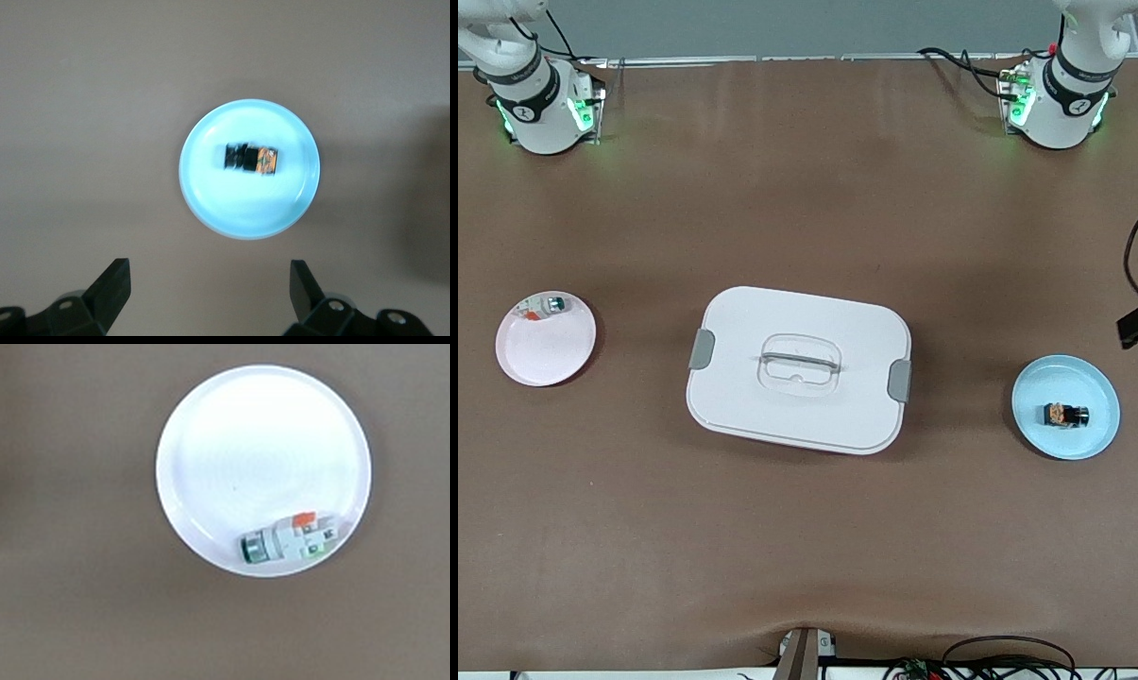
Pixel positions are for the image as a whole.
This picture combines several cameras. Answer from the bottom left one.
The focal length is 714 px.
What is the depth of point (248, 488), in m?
0.622
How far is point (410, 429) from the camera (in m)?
0.612
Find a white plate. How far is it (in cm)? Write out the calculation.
Position in the image: (250, 457)
Edges: (188, 395), (339, 546)
Size in the image = sqrt((339 - 188)^2 + (546 - 395)^2) = 214 px
Real size: about 18.4 cm
Depth = focal length * real size / size in the image = 714 * 18.4 / 214 = 61.4 cm
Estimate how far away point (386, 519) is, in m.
0.628
